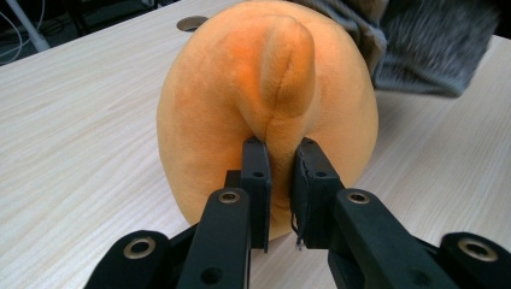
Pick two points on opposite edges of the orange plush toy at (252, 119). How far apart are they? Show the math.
Real span ~ 10.6 cm
Endpoints: (158, 119), (376, 119)
Span in the image = 376 - 158 = 218 px
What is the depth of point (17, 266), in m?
0.17
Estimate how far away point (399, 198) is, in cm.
19.3
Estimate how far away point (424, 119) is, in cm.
24.5
